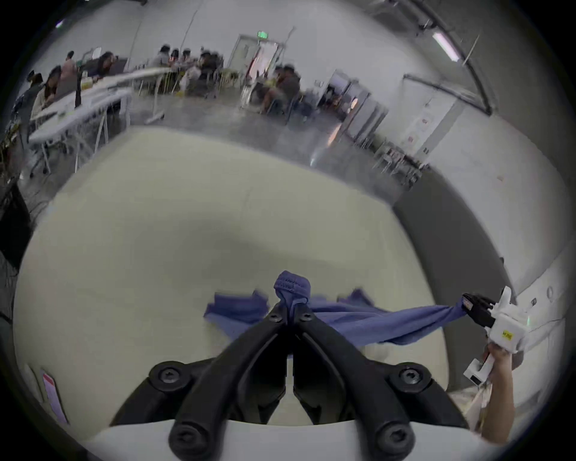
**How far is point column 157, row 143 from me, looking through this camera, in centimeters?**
61.4 centimeters

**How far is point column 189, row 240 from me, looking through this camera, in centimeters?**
42.9 centimeters

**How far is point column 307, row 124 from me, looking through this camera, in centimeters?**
406.2 centimeters

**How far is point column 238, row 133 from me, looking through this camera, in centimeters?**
207.2 centimeters

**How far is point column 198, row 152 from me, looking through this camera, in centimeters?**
69.0 centimeters

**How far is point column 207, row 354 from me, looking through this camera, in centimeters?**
28.1 centimeters

